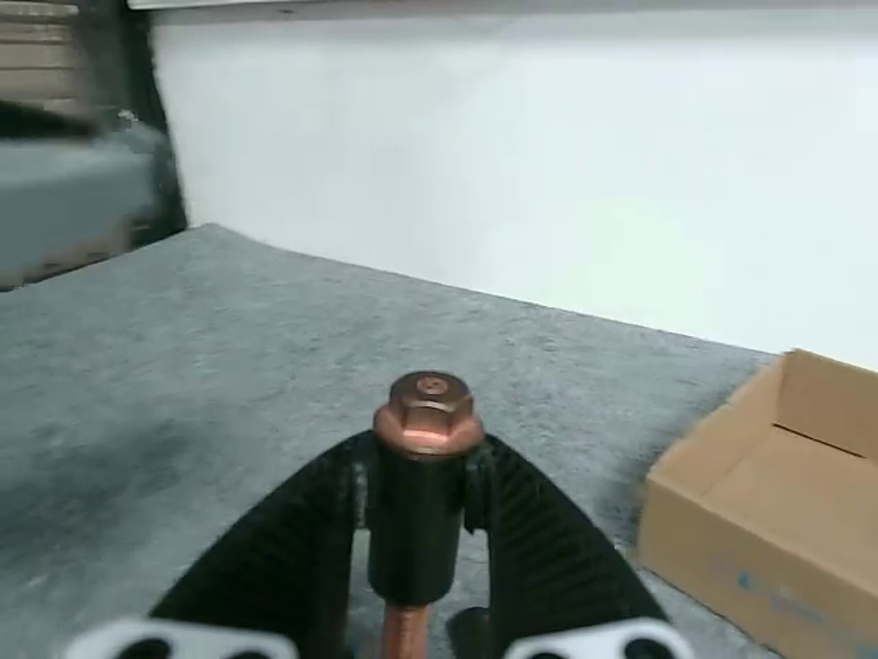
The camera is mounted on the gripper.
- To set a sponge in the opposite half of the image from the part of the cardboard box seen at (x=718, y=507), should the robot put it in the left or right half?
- Left
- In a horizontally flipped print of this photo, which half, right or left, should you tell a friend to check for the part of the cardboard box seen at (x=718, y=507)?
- Left
